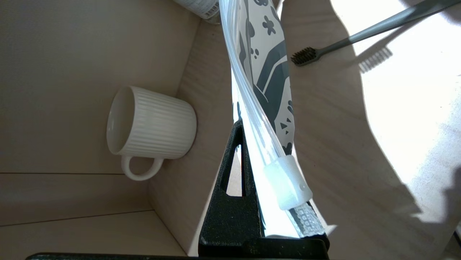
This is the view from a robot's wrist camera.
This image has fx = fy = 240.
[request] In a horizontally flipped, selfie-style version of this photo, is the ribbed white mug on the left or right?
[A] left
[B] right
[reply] B
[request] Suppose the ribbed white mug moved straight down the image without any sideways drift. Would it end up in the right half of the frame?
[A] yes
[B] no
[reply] B
